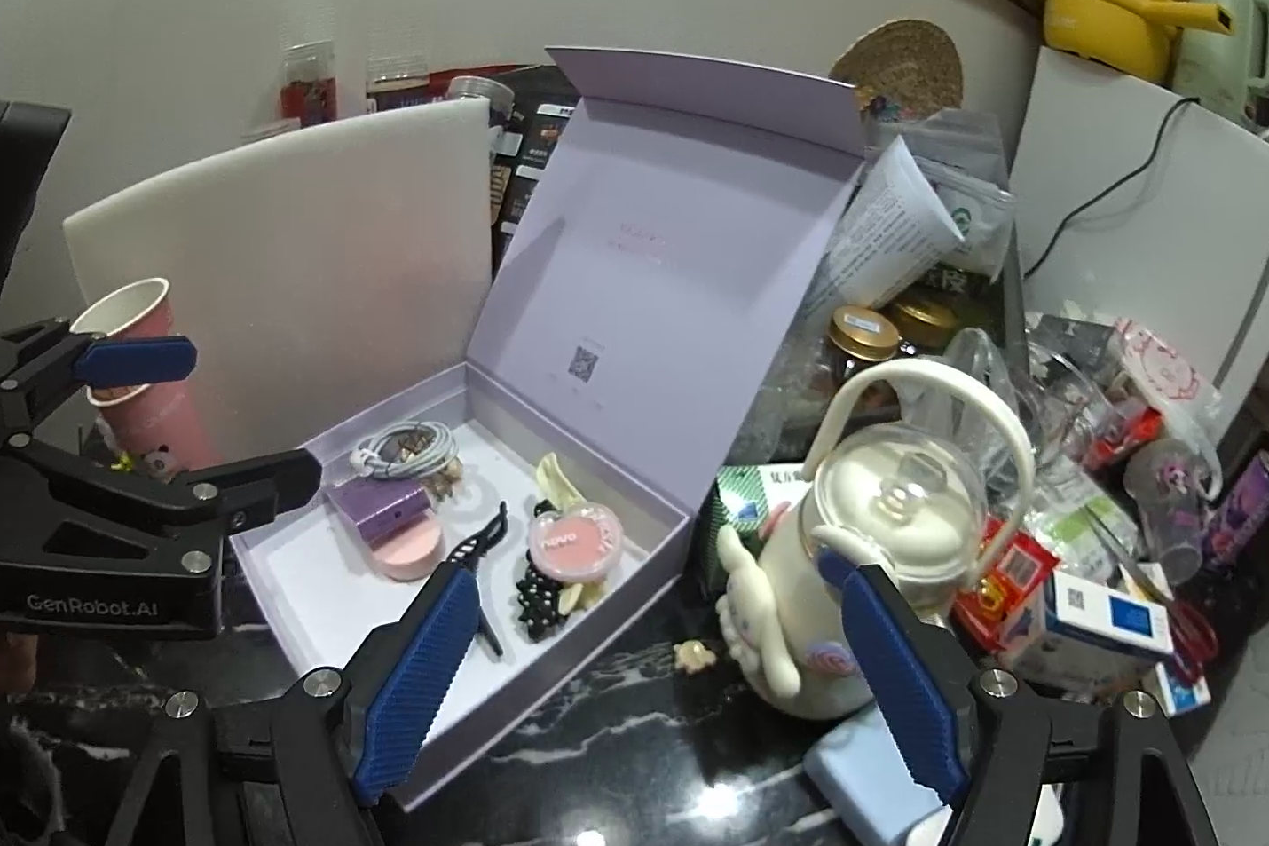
In this gripper camera view, is the round pink novo blush compact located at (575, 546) narrow enough to fit between fingers that open to 2cm?
A: No
B: Yes

A: No

To get to the round pink novo blush compact, does the lilac gift box located at (694, 189) need to travel up or down in the frame?
A: down
B: up

A: down

To reach the round pink novo blush compact in this image, which way should the box lid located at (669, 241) go vertically?
A: up
B: down

B: down

